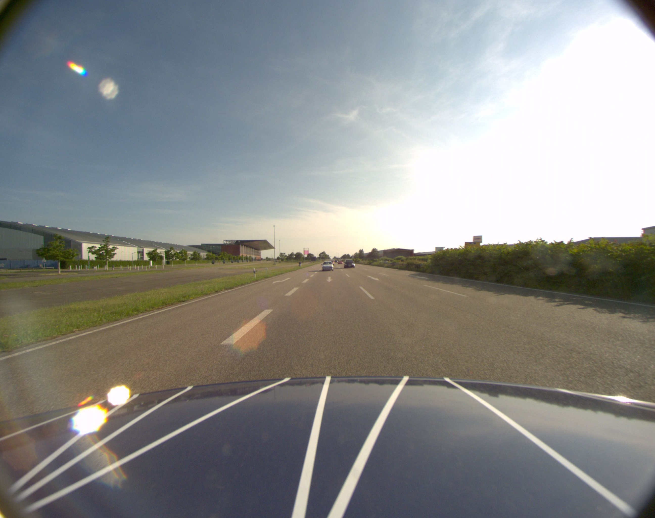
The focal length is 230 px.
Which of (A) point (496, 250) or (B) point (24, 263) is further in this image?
(B) point (24, 263)

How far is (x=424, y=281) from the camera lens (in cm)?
1591

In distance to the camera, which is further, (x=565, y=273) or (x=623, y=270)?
(x=565, y=273)

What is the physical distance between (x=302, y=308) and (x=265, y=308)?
1.36 metres

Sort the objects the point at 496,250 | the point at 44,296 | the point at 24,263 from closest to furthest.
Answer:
the point at 496,250 < the point at 44,296 < the point at 24,263

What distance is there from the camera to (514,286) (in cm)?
1169

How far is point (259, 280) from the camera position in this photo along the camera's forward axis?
1932 centimetres

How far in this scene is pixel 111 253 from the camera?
149ft

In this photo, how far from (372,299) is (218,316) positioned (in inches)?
226

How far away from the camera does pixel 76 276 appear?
111 ft

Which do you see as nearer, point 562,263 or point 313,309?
point 313,309

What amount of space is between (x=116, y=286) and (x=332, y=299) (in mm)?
26563

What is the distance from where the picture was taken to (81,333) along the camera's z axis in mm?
5789

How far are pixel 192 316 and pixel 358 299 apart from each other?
6004mm

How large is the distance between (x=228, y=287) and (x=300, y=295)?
579cm

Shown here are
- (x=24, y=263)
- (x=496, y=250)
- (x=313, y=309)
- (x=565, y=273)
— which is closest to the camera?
(x=313, y=309)

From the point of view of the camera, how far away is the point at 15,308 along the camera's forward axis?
558 inches

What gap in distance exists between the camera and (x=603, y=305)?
7075 millimetres

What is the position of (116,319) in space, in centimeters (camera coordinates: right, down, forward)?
(-645, 176, 698)

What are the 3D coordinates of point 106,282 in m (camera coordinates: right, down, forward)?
(-26.41, 2.47, 27.35)

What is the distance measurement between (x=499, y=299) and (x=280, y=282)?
13.6 meters

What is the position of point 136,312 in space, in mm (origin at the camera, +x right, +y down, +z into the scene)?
(-6533, 1711, 7794)

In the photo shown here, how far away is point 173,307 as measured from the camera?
885cm
